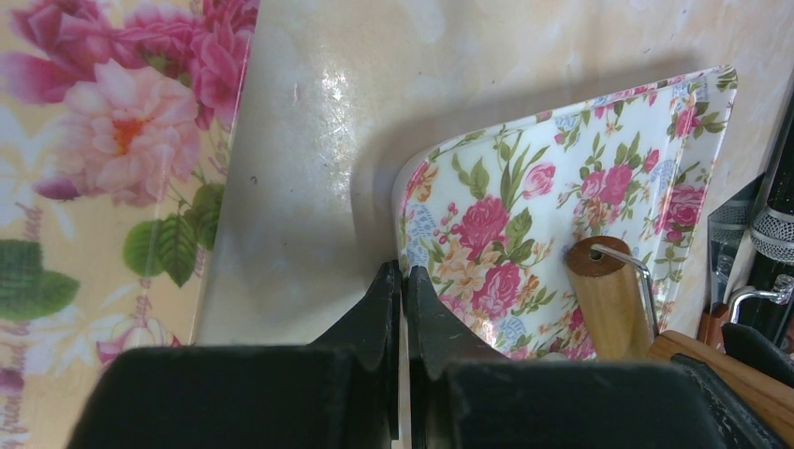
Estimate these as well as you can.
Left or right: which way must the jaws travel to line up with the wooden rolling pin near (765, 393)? right
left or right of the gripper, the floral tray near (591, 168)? right
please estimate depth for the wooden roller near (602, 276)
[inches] 7.6
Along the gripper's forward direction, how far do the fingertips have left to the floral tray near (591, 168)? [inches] 2.5
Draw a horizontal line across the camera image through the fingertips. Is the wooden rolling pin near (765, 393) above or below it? below
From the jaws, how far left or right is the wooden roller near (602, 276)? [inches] 3.7 to the right
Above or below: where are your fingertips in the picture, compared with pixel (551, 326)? above
